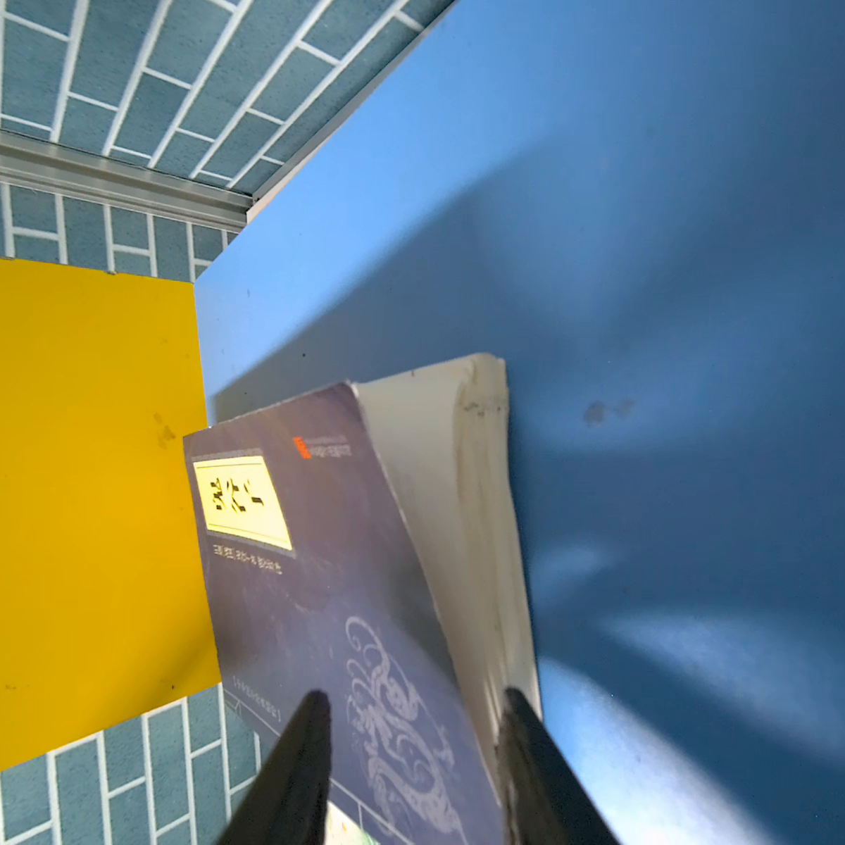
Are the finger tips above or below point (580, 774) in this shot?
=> The finger tips appear above point (580, 774) in the shot.
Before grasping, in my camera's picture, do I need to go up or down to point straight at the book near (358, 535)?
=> In the wrist camera image, pointing straight at the book near (358, 535) requires the gripper to move up.
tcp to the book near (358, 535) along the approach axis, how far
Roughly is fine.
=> The along-axis distance from the fingertips to the book near (358, 535) works out to 3 centimeters.
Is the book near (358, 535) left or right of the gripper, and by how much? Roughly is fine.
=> The TCP must translate sideways to align with the book near (358, 535), by 1 centimeter left.
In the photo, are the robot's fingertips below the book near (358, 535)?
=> Yes.
